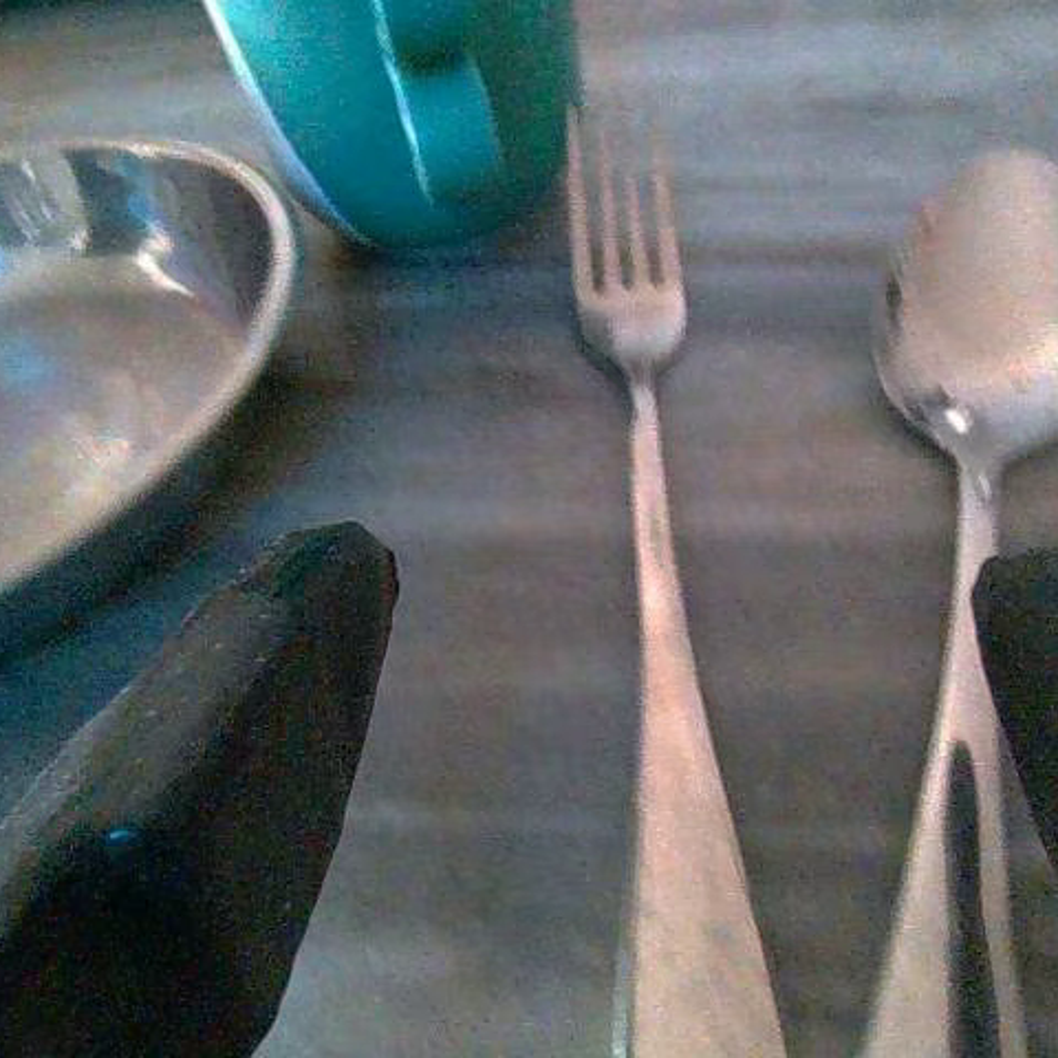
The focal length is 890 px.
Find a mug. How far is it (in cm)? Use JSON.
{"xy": [413, 111], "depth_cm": 14.4}
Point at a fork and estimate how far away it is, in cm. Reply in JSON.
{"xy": [691, 990], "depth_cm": 9.7}
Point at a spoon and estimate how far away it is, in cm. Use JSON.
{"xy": [995, 340], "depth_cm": 14.5}
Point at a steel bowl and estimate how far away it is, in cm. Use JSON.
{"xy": [84, 296], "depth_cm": 19.1}
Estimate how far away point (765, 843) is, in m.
0.107
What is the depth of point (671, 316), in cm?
17.4
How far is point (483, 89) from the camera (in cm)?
14.6
